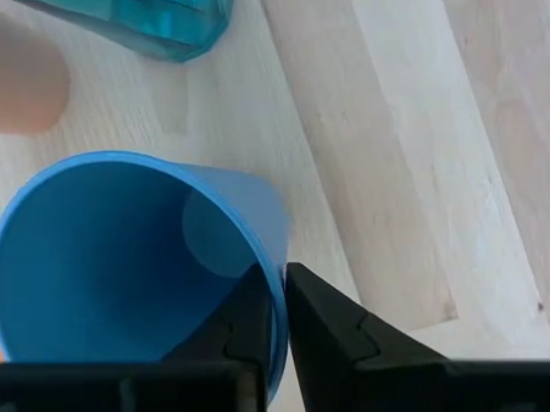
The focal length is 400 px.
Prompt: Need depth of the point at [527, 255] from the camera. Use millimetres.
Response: 236 mm

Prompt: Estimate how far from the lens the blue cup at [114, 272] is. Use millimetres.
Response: 141 mm

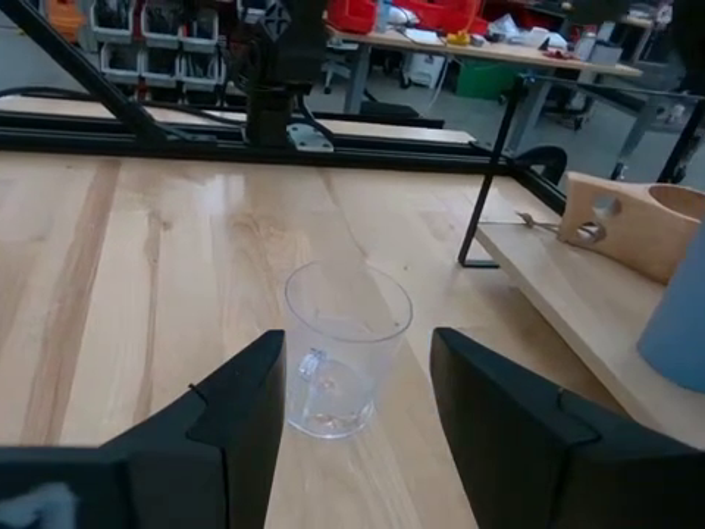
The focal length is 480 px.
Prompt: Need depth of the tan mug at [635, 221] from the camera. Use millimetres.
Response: 426 mm

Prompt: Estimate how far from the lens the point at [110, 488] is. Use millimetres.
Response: 34 mm

